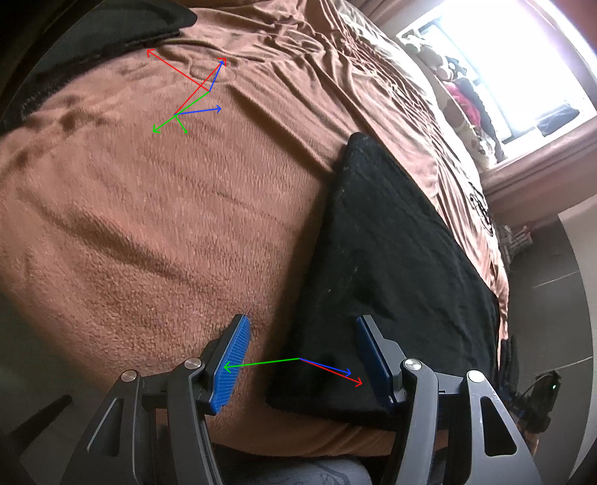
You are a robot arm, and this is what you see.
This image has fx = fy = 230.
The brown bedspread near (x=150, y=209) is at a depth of 114 millimetres.
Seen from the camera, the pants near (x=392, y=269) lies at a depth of 194 millimetres.
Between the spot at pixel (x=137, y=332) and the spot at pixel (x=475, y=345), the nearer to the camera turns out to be the spot at pixel (x=137, y=332).
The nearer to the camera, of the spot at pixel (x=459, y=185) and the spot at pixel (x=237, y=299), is the spot at pixel (x=237, y=299).
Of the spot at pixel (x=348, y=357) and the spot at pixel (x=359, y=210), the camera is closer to the spot at pixel (x=348, y=357).
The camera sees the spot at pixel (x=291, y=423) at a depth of 121 millimetres.
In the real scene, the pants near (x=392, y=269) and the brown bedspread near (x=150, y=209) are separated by 194 millimetres, point to point.
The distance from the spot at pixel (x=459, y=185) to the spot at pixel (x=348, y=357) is 659 millimetres.
